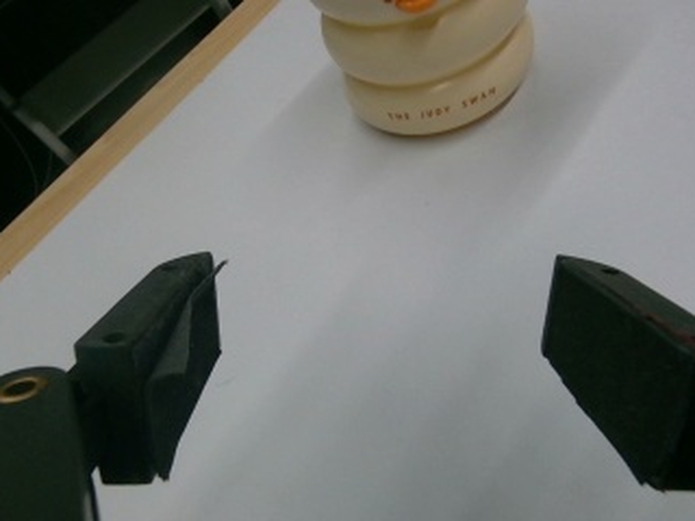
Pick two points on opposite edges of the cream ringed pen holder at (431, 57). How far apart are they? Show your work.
True size ≈ 9.3 cm
Edge pixels: (339, 67), (526, 67)
Size in the image = 526 − 339 = 187 px
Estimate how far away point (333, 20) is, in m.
0.214
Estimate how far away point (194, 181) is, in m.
0.305
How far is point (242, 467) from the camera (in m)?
0.187
